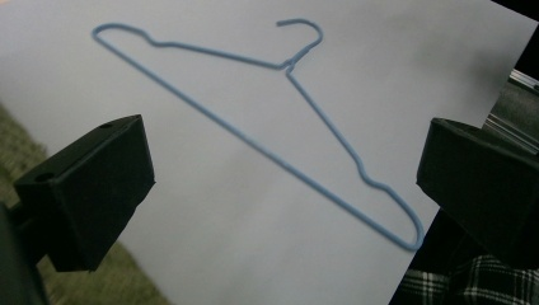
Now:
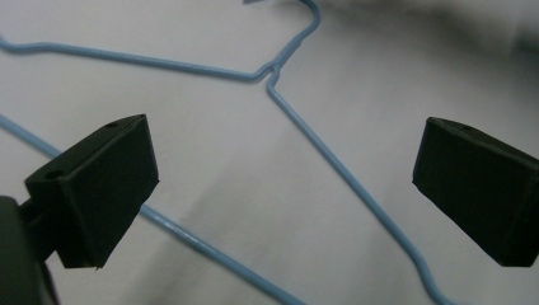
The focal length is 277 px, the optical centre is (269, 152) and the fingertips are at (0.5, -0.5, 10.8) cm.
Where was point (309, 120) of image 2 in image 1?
[309, 92]
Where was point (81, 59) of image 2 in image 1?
[190, 51]
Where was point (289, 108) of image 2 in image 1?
[298, 84]
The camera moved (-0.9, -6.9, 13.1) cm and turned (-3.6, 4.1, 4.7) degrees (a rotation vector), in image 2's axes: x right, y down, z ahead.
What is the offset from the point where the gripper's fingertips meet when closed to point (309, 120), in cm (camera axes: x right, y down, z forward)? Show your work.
In image 1: (309, 92)
Lens distortion: small
Without the rotation = (309, 92) rotated by (3.6, -4.1, -4.7) degrees = (284, 72)
Disparity in y = 72 - 120 = -48 px
Pixels from centre = 72 - 152 = -80 px
Depth = (focal length * move down - pixels from centre * move ahead) / disparity = (277 * (-6.9) - (-80) * 13.1) / (-48) = (-1911.3 - (-1048)) / (-48) = -863.3 / (-48) = 18.0 cm
Right of the camera = (x - centre x) * depth / focal length = (309 - 269) * 18.0 / 277 = 2.6 cm
Down from the camera = (y - centre y) * depth / focal length = (120 - 152) * 18.0 / 277 = -2.1 cm
Offset = (right, down, depth) - fingertips = (2.6, -2.1, 18.0) - (0.5, -0.5, 10.8) = (2.1, -1.6, 7.2) cm
Is that point where the fingertips would close? no
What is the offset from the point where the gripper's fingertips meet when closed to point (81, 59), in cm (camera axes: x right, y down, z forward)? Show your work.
In image 1: (190, 51)
Lens distortion: small
Without the rotation = (190, 51) rotated by (3.6, -4.1, -4.7) degrees = (157, 36)
Disparity in x = 157 - 81 = 76 px
Pixels from centre = 157 - 269 = -112 px
Depth = (focal length * move right - pixels from centre * move ahead) / disparity = (277 * (-0.9) - (-112) * 13.1) / 76 = (-249.3 - (-1467.2)) / 76 = 1217.9 / 76 = 16.0 cm
Right of the camera = (x - centre x) * depth / focal length = (81 - 269) * 16.0 / 277 = -10.9 cm
Down from the camera = (y - centre y) * depth / focal length = (59 - 152) * 16.0 / 277 = -5.4 cm
Offset = (right, down, depth) - fingertips = (-10.9, -5.4, 16.0) - (0.5, -0.5, 10.8) = (-11.4, -4.9, 5.2) cm
Is that point where the fingertips would close? no
